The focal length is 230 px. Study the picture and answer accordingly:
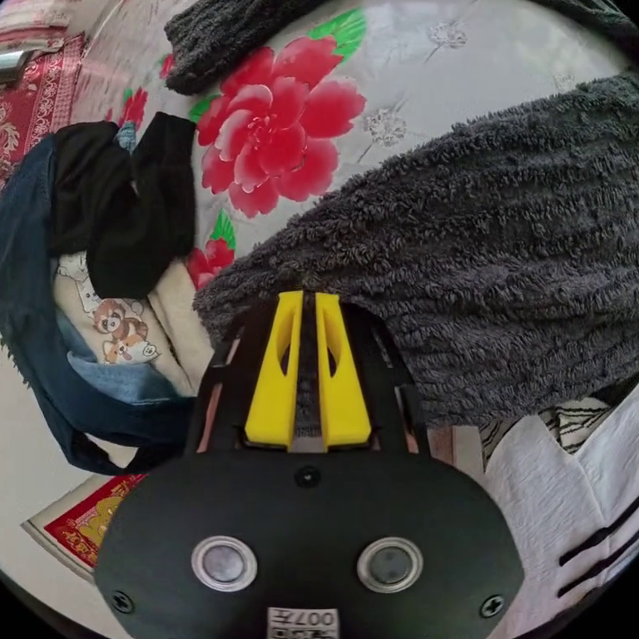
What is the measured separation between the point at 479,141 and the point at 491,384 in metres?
0.18

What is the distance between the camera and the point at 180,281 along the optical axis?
280mm

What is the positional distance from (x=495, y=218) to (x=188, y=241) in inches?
12.60

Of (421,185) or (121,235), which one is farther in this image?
(121,235)

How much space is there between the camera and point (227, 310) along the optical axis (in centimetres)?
23.9

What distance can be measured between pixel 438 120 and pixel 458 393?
0.728 feet

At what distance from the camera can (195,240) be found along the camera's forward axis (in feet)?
0.88

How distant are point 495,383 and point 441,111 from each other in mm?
224

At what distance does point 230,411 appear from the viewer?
0.222 feet

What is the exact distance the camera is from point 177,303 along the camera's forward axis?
0.913 ft

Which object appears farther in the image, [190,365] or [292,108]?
[190,365]

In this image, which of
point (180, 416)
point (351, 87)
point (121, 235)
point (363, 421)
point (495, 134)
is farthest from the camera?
point (180, 416)

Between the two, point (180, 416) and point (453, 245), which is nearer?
point (453, 245)

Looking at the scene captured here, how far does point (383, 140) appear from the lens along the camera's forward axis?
0.15 m

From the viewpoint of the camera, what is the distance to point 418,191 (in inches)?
5.29

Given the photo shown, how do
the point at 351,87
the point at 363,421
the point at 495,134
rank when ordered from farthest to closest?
the point at 351,87, the point at 495,134, the point at 363,421

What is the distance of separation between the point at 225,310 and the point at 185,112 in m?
0.29

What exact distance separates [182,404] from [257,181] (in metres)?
0.31

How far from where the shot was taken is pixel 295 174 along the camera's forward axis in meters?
0.19

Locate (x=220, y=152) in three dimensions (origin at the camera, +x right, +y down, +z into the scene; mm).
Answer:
(-114, -188, 210)

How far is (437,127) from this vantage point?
0.13 meters

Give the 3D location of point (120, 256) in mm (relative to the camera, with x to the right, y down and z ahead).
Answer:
(-238, -69, 211)

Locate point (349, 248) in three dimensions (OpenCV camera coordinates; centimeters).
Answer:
(2.3, -5.2, 16.7)
